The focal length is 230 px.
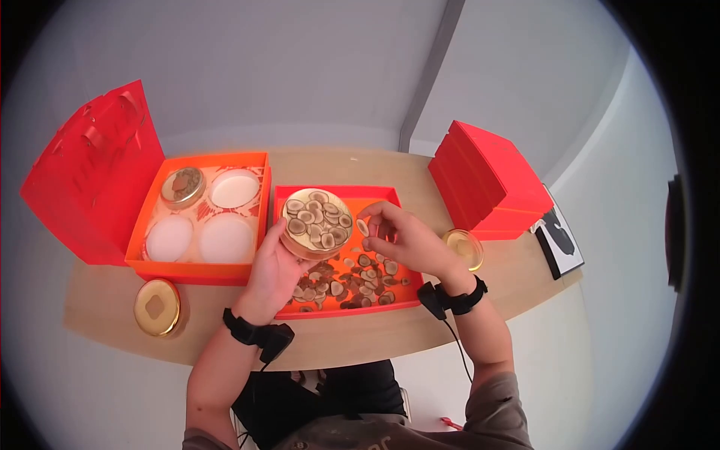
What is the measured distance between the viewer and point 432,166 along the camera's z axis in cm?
66.9

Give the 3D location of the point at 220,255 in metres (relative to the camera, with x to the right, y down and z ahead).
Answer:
(-0.216, 0.043, 0.406)

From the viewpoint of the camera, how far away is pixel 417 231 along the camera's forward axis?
0.953ft

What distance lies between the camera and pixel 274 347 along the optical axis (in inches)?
11.93

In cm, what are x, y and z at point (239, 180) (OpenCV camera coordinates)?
(-21.8, -12.4, 49.5)

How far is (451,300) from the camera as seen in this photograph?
0.296 metres

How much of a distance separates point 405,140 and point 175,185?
1.203m

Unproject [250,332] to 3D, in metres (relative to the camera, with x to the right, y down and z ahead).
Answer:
(-0.116, 0.140, 0.292)

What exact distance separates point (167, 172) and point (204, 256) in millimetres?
255

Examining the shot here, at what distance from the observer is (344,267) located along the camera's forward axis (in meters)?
0.468

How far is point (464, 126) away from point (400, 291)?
0.485 metres

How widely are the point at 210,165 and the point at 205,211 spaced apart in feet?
0.454

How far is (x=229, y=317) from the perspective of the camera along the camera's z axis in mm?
302

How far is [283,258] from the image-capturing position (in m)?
0.351

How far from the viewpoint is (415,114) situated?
1.086 m

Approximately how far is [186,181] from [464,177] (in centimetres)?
68.7

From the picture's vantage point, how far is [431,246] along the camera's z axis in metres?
0.285
